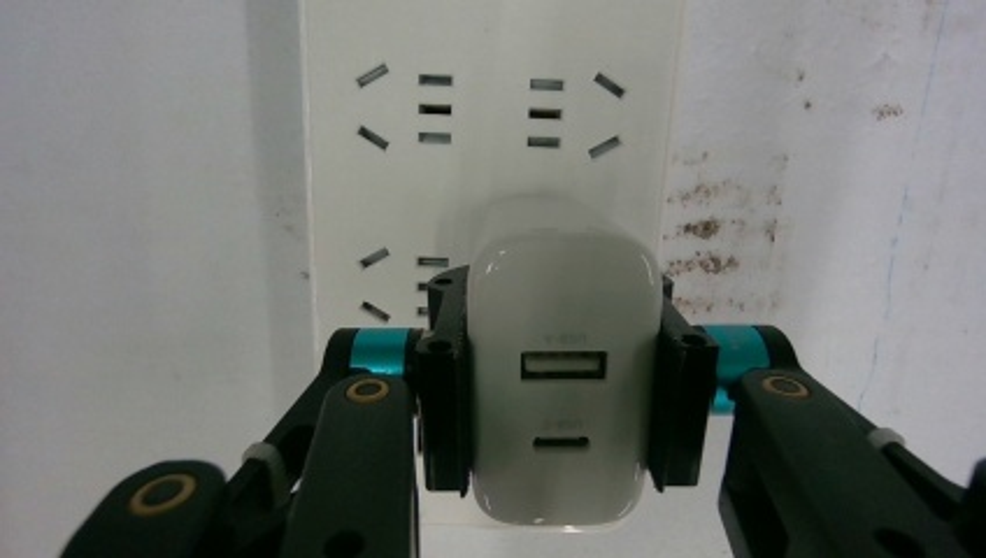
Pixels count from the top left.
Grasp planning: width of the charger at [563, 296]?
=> 29 mm
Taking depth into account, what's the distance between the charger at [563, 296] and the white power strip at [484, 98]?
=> 58 mm
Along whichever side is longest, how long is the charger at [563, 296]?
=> 68 mm
